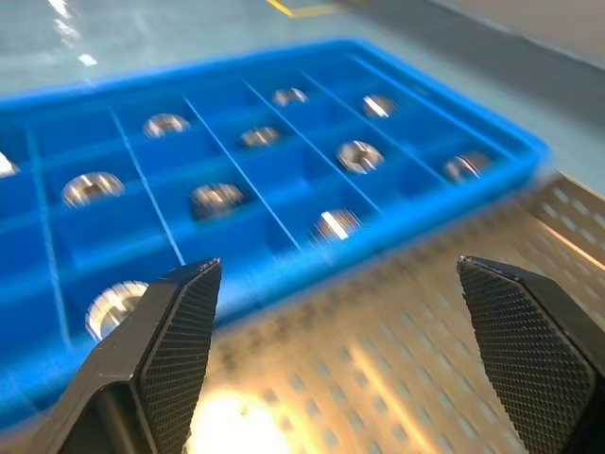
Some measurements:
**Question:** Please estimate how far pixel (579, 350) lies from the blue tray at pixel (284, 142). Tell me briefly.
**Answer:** Roughly 0.254 m in a straight line.

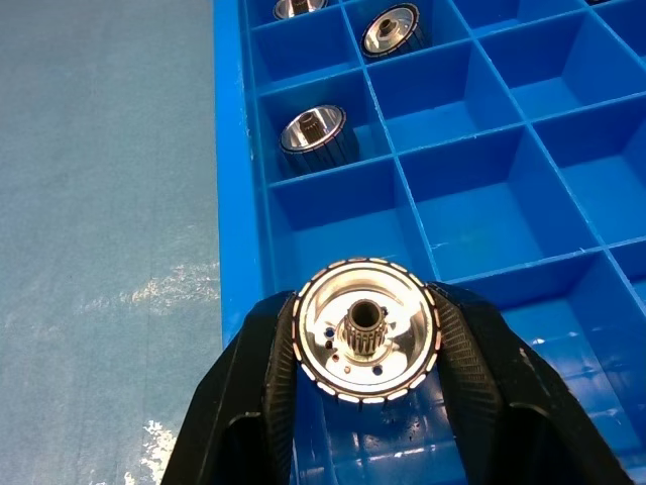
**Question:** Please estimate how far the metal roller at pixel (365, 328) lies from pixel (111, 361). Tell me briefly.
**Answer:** Roughly 0.136 m in a straight line.

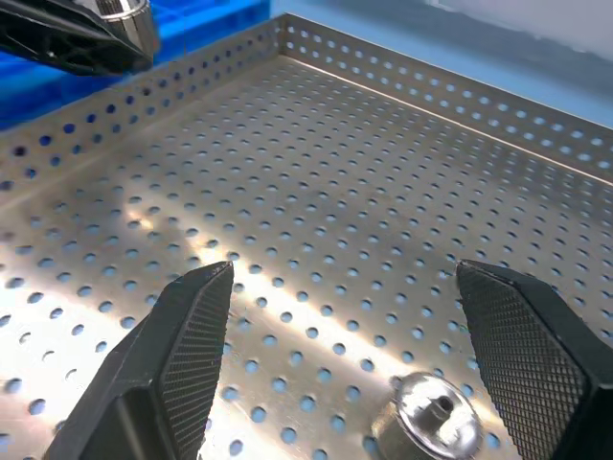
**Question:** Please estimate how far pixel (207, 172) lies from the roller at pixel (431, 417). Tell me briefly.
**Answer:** Roughly 0.219 m in a straight line.

